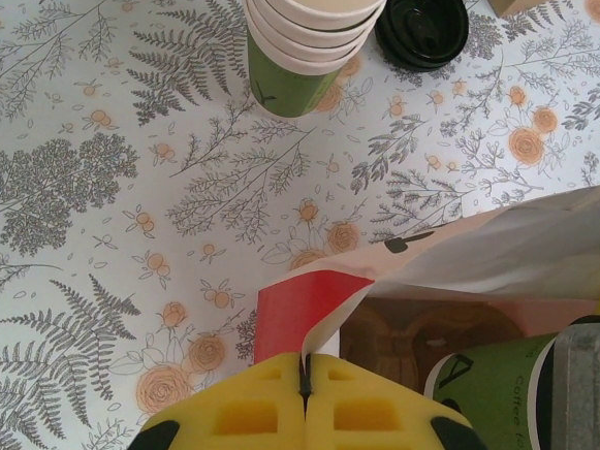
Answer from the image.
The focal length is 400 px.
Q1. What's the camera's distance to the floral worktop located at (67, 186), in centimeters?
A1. 32.0 centimetres

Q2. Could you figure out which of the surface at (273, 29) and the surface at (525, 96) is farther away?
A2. The surface at (525, 96)

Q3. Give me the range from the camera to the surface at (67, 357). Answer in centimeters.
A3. 29.5 centimetres

